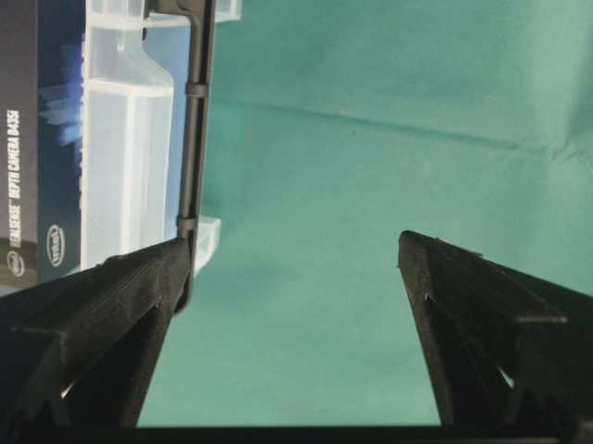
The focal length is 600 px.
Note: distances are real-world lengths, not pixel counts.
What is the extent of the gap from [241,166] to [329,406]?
6.79 inches

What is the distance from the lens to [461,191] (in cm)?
35.2

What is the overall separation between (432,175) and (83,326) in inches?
11.03

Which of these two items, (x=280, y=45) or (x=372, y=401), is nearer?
(x=280, y=45)

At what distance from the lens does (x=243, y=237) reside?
38.2 cm

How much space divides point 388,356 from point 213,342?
11.7 cm

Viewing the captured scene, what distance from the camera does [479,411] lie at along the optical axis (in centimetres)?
11.6

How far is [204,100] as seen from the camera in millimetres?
260

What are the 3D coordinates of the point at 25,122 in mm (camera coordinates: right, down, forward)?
(-110, -44, 248)

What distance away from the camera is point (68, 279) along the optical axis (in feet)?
0.379

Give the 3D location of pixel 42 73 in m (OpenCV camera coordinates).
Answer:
(-0.102, -0.063, 0.243)

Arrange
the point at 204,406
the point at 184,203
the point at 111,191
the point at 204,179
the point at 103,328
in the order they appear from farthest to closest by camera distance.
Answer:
the point at 204,406 > the point at 204,179 > the point at 184,203 > the point at 111,191 > the point at 103,328

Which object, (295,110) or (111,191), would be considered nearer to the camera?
(111,191)

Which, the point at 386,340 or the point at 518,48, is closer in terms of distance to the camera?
the point at 518,48

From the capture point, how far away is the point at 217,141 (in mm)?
366

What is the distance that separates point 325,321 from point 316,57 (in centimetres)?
16.4

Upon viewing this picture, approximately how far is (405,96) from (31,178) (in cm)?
20.1

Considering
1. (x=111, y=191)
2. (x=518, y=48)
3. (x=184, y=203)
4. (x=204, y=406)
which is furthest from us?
(x=204, y=406)

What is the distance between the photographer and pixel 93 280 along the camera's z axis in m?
0.115

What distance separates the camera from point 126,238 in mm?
211

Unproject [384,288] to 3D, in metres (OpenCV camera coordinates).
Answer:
(0.056, 0.037, 0.377)

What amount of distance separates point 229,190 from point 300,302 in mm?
86

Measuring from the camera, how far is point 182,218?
272mm
